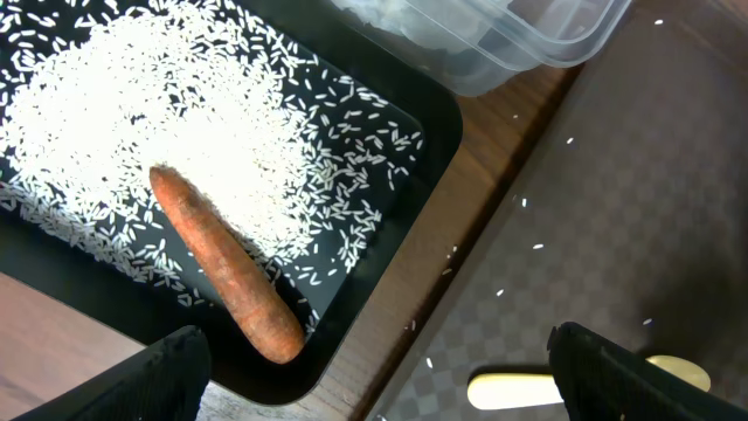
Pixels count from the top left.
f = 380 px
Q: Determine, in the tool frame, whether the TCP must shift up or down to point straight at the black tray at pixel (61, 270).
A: down
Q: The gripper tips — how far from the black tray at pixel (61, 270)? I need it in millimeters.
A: 194 mm
